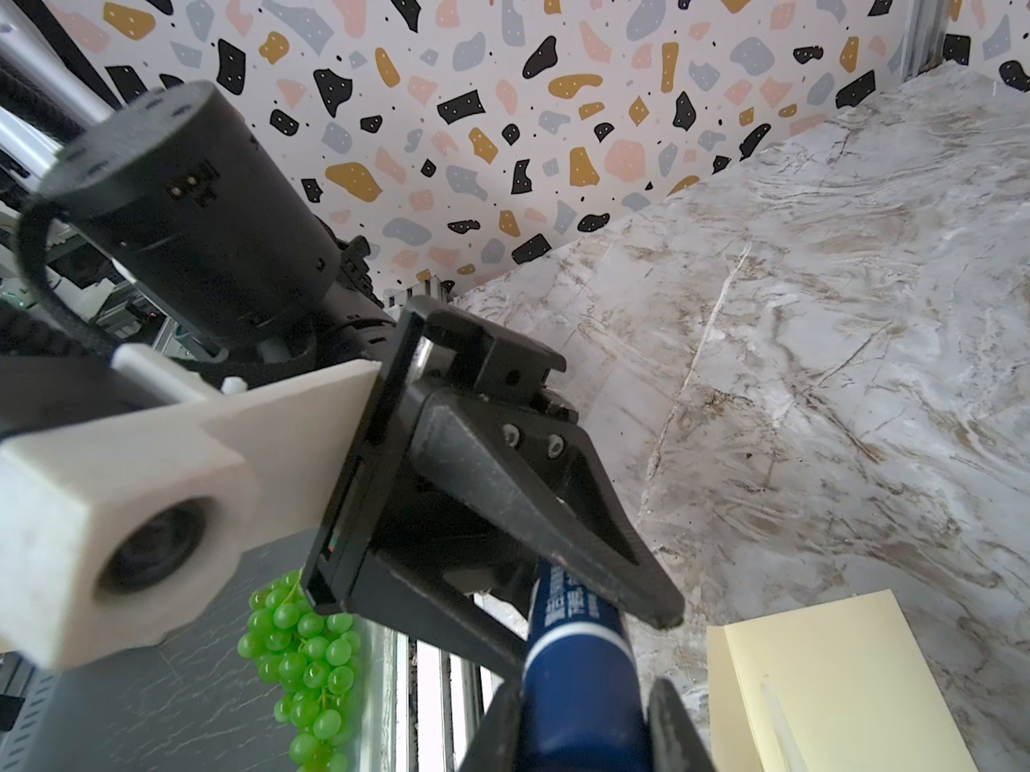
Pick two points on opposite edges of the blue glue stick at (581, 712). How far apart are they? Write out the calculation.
True size ~ 2.1 cm
Opposite edges: (523, 708), (644, 718)
Apparent size = sqrt((644 - 523)**2 + (718 - 708)**2) = 121 px
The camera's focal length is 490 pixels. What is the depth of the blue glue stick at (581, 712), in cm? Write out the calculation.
Distance = focal length * true size / apparent size = 490 * 2.1 / 121 = 8.5 cm
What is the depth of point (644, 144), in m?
0.67
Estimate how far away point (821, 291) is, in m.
0.48
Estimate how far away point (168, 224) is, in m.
0.14
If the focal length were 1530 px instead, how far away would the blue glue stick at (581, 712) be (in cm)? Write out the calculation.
Distance = focal length * true size / apparent size = 1530 * 2.1 / 121 = 26.6 cm
